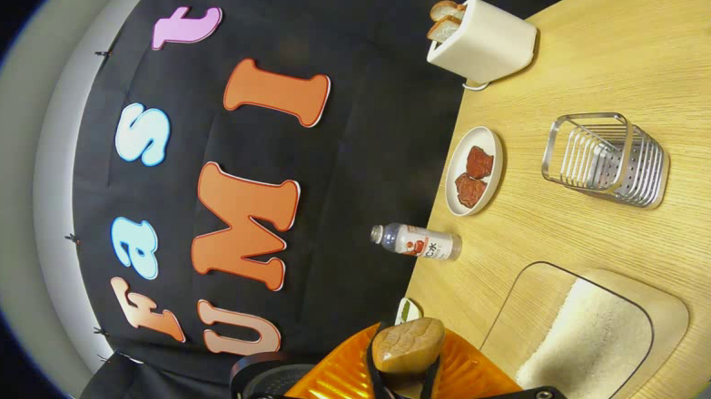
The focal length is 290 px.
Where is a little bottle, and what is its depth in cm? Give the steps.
Position in the image: (419, 241)
Edge pixels: (370, 232), (458, 250)
Size in pixels = √((458 − 370)² + (250 − 232)²) = 90 px
True size ≈ 19.4 cm
Depth = focal length × true size ÷ size in pixels = 290 × 19.4 ÷ 90 = 62.5 cm
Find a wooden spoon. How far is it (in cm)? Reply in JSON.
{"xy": [409, 344], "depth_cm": 9.0}
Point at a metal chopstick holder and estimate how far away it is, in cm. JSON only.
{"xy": [604, 160], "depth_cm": 30.0}
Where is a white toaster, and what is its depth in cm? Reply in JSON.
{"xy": [482, 39], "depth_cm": 42.7}
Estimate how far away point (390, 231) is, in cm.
58.5
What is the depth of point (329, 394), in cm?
6.9
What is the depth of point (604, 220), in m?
0.298
